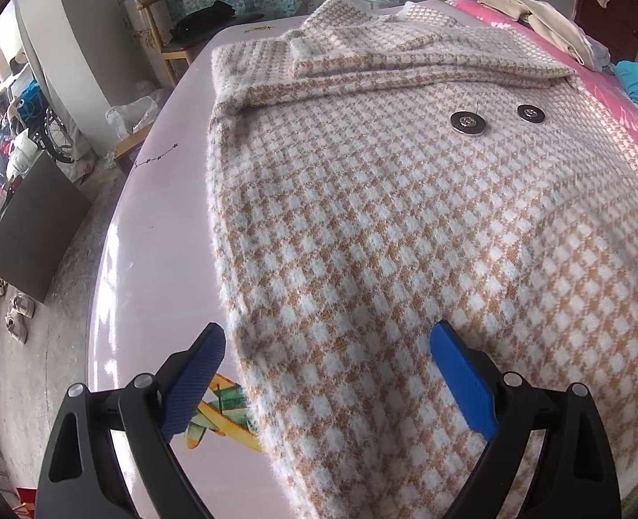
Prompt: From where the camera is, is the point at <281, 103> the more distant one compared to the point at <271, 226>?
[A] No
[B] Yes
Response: B

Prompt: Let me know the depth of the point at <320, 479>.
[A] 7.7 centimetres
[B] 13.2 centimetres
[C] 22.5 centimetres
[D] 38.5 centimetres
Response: A

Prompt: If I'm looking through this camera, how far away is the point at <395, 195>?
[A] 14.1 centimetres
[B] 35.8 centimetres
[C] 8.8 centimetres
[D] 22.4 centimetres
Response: A

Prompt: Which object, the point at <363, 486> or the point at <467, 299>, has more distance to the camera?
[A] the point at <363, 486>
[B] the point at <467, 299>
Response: B

